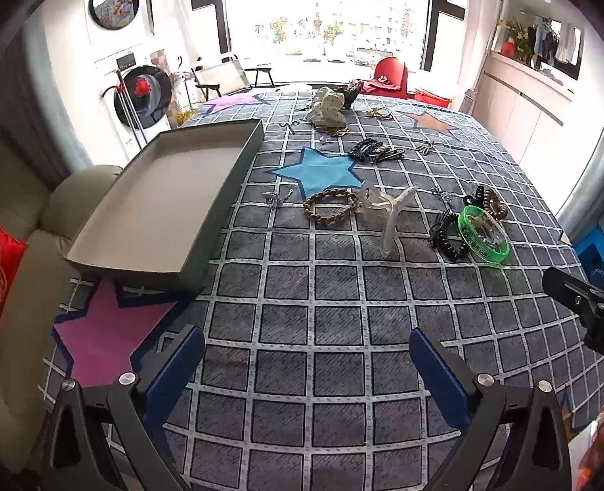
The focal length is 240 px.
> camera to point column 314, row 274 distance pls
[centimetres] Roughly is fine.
22 centimetres.
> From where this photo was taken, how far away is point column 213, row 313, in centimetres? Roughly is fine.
19 centimetres.
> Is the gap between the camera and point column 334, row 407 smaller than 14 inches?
Yes.
